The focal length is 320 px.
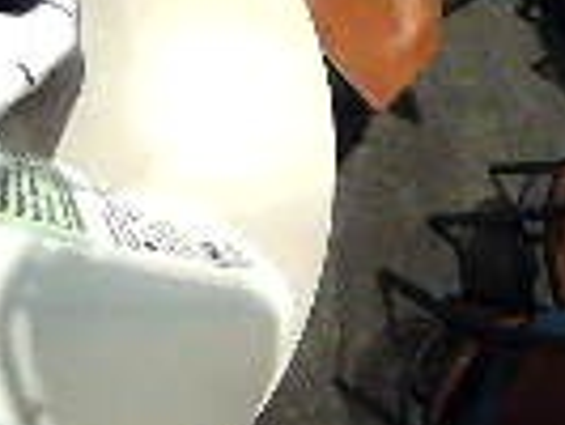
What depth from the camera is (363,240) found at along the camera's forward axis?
1.162 m

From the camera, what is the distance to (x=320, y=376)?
1.128 m

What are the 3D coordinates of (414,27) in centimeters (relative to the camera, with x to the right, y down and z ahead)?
(30.2, -40.1, 61.3)

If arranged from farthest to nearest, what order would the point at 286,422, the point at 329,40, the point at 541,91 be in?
the point at 541,91 > the point at 286,422 > the point at 329,40

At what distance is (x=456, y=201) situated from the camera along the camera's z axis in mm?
1324

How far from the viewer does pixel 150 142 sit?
7.56 inches

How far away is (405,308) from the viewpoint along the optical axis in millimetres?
1256

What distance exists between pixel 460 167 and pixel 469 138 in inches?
6.43

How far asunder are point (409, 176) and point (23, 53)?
1.281 meters

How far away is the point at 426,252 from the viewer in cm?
127.1

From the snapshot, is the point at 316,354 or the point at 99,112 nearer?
the point at 99,112

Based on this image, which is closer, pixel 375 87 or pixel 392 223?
pixel 375 87

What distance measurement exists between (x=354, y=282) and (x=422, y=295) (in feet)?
0.923

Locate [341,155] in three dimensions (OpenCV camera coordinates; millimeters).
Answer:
(213, -200, 1118)

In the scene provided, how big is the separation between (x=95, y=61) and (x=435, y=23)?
2.465 ft

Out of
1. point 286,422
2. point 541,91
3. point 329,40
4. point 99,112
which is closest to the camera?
point 99,112

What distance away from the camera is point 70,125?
0.181 m

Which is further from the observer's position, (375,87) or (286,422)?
(286,422)

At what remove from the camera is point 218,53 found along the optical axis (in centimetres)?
20.1

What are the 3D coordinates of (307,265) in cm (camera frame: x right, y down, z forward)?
(1.7, 3.5, 21.2)

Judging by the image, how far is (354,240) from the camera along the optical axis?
1148 millimetres

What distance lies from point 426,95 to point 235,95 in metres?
1.315

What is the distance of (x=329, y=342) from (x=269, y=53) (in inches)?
43.58
